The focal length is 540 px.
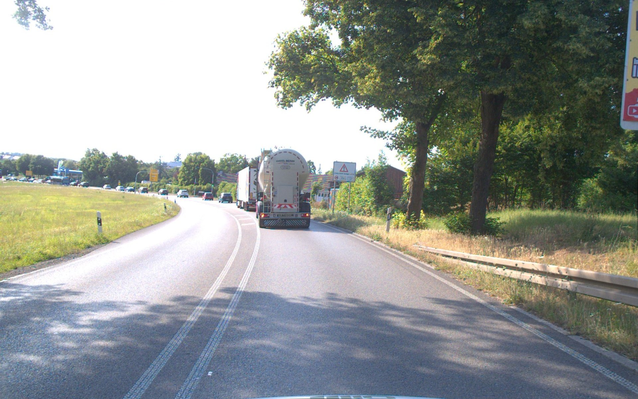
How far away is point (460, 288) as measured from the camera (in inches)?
369

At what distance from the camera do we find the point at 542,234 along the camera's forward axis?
14313mm

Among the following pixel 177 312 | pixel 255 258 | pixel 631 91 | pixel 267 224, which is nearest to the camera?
pixel 177 312

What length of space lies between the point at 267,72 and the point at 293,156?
27.6ft

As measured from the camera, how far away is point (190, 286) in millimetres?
9193

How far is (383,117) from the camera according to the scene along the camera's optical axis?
80.0 feet

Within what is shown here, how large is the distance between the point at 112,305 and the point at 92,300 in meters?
0.57

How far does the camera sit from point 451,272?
11.3m

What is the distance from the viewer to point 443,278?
10457 mm

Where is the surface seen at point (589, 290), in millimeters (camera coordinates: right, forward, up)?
(3502, 7090, -1189)

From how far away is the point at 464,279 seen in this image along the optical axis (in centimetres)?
1035

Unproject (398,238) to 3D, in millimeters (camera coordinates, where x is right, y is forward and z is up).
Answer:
(2413, 17427, -1311)

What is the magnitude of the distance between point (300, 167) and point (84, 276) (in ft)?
54.3

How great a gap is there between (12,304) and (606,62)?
478 inches

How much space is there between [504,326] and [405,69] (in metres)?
9.57

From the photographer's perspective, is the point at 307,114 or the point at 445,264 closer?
the point at 445,264

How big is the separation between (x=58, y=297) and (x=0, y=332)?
2270 millimetres

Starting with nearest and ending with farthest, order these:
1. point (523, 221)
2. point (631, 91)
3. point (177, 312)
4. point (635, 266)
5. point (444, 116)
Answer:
point (177, 312) < point (635, 266) < point (631, 91) < point (523, 221) < point (444, 116)

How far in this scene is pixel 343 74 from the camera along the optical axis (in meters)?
17.5

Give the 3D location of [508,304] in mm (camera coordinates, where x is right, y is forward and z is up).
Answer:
(2749, 7983, -1531)

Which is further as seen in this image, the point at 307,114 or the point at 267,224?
the point at 267,224

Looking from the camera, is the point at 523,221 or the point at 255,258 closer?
the point at 255,258

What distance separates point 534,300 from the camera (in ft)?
25.7
